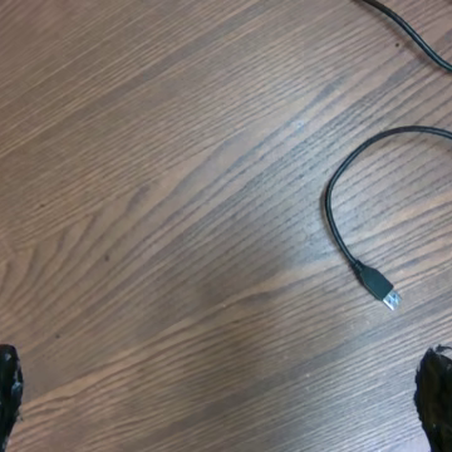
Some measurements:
Prompt: How much approach distance remains between the fingertips and the small plug at [376, 281]? (in cm) Leave out the unit.
Response: 20.2

Prompt: left or right of the gripper, the small plug at [376, 281]?
Response: right

